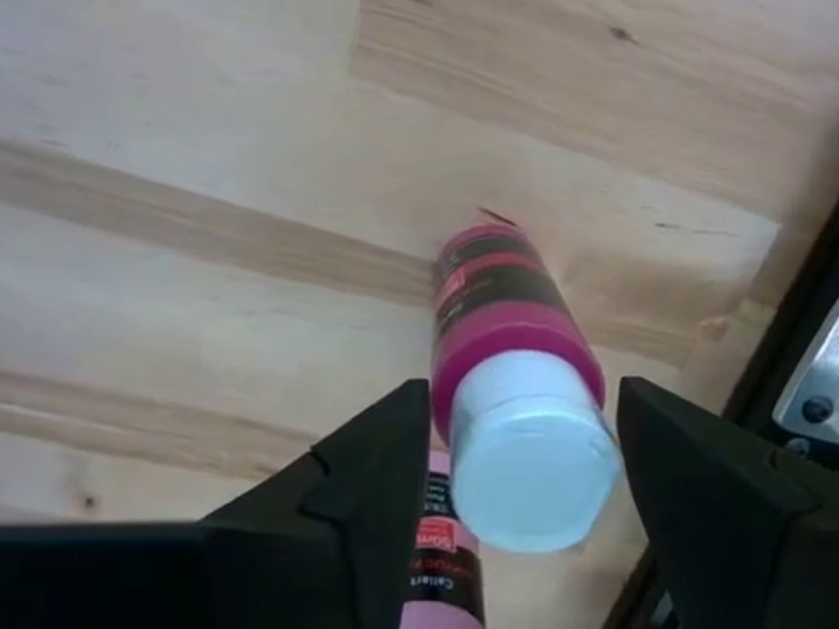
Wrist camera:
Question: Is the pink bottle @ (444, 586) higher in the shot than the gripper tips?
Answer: No.

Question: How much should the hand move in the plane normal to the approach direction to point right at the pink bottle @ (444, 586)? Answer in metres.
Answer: Left by 0.021 metres, then down by 0.065 metres.

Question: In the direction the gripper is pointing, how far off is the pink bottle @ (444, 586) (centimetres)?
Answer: About 1.8 centimetres.

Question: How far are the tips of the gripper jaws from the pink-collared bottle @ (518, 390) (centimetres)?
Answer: About 2.2 centimetres.

